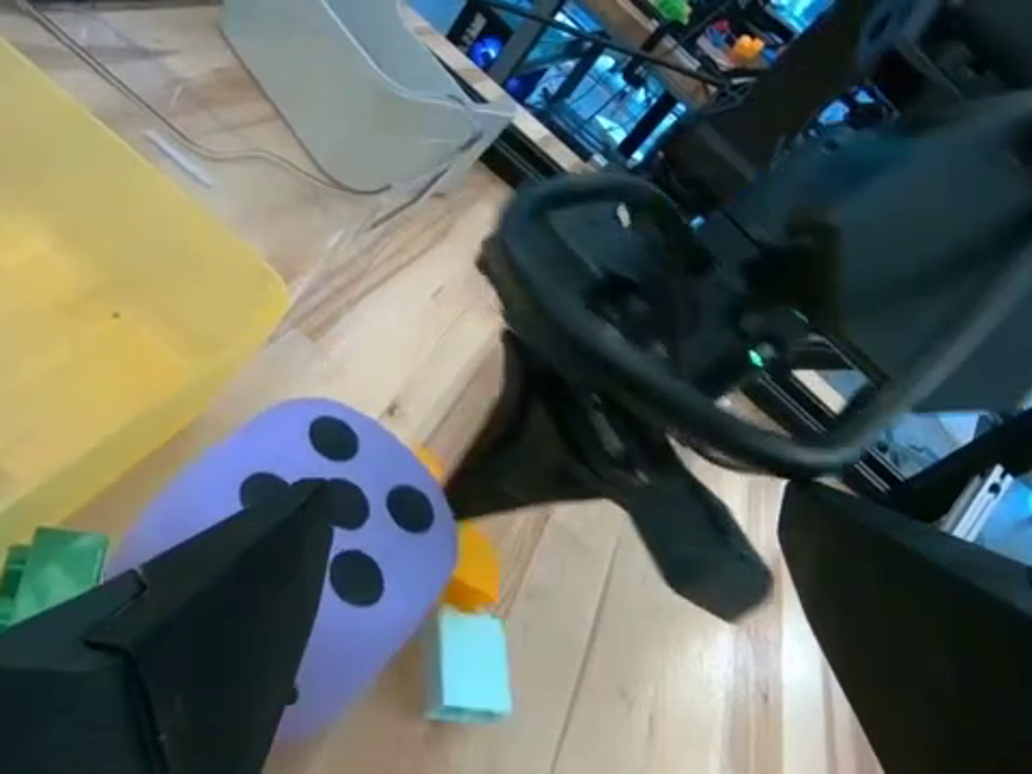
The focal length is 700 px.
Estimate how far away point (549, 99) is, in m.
2.78
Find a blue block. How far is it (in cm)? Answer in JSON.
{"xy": [471, 699], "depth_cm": 26.6}
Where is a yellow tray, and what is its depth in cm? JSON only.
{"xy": [41, 304], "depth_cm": 27.8}
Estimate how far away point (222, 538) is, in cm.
8.2
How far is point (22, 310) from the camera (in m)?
0.27
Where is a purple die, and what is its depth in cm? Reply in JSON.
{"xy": [310, 439], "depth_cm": 21.3}
